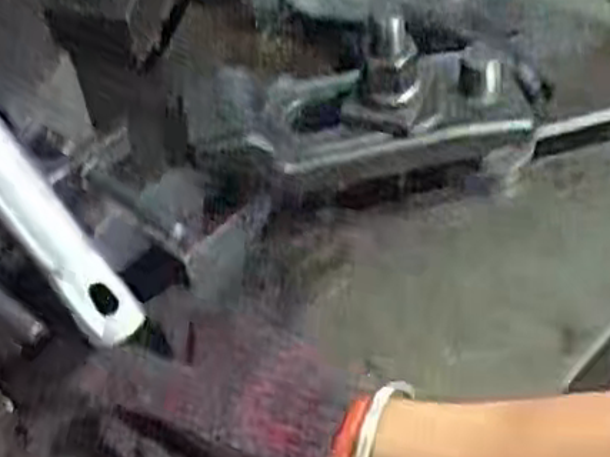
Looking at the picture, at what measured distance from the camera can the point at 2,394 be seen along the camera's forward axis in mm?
507

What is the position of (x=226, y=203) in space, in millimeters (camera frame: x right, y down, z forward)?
(-45, -14, 560)

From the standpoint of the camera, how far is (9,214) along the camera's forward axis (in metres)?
0.47

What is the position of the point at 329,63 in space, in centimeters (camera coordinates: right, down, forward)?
(1.8, -12.4, 73.7)

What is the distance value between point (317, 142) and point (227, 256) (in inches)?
3.33

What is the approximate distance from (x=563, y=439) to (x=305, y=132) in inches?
10.07

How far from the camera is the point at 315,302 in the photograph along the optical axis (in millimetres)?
573

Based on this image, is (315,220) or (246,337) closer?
(246,337)

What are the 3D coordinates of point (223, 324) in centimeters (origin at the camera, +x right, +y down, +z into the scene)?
(-3.8, 4.5, 45.8)

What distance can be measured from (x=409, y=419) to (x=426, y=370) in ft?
0.53

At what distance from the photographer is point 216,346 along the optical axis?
0.45 m

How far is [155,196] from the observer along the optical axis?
1.820 feet

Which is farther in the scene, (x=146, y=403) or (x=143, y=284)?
(x=143, y=284)

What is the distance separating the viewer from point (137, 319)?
48.6 centimetres

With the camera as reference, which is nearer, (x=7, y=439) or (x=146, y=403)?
(x=146, y=403)

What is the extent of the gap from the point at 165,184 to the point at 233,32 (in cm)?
22.4

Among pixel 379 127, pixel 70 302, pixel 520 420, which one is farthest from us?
pixel 379 127

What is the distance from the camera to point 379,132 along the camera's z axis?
54.4 cm

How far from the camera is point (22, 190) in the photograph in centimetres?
47.2

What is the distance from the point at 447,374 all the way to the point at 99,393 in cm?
21.2

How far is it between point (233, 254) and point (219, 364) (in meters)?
0.13

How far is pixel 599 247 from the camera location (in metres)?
0.65

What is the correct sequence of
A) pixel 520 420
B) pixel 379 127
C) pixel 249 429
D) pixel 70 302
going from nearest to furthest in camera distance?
pixel 520 420 < pixel 249 429 < pixel 70 302 < pixel 379 127
